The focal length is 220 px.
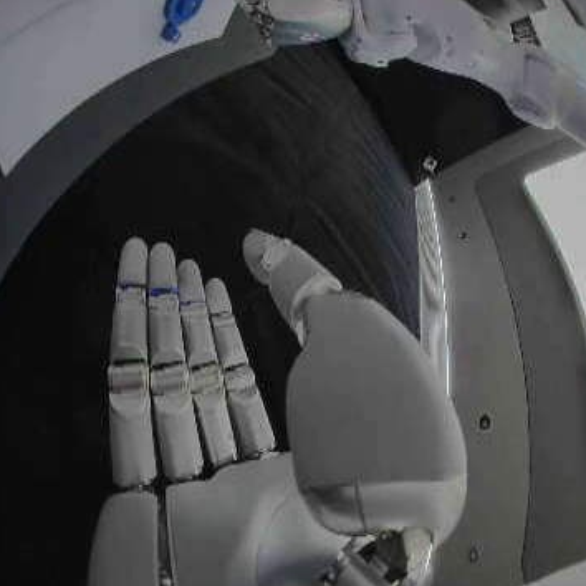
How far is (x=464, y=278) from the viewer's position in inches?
54.36

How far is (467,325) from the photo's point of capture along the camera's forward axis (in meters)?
1.251

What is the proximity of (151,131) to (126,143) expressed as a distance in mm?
61

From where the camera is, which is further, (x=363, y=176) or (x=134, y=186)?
(x=363, y=176)

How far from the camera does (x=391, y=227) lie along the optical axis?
4.313ft

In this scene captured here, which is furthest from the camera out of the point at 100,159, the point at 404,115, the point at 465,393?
the point at 404,115

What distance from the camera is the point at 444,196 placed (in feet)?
5.760

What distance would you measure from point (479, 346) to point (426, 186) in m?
1.414

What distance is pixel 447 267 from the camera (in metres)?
1.519

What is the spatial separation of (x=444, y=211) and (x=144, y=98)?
2.165 m

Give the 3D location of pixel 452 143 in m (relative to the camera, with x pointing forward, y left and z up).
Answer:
(1.650, -1.489, 1.156)

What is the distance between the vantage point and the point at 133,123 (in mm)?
295

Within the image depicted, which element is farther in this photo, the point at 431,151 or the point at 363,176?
the point at 431,151

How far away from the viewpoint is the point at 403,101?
156.7 cm

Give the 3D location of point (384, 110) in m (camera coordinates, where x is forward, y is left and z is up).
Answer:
(1.678, -0.816, 1.308)

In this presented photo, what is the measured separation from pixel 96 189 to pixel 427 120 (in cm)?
229.5

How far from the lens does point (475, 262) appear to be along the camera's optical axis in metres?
1.345

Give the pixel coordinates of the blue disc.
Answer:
[186, 0]
